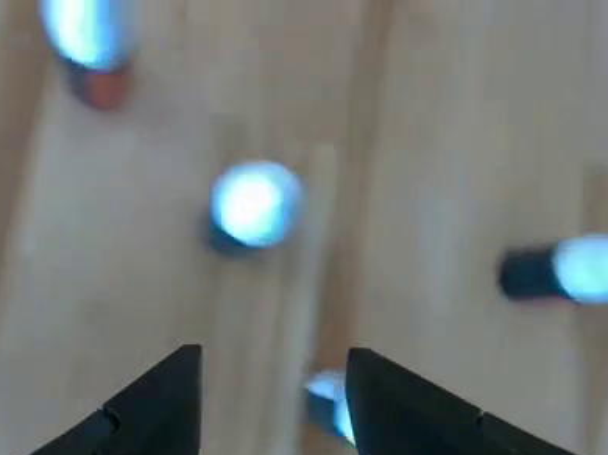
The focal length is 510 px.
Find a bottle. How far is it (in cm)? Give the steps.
Position in the image: (599, 267)
Edge pixels: (590, 236), (590, 303)
Size in pixels = 303 - 236 = 67 px
True size ≈ 1.9 cm
Distance = focal length * true size / size in pixels = 510 * 1.9 / 67 = 14.5 cm
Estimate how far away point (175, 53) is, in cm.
15.1
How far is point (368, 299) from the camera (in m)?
0.159
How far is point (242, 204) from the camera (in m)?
0.113
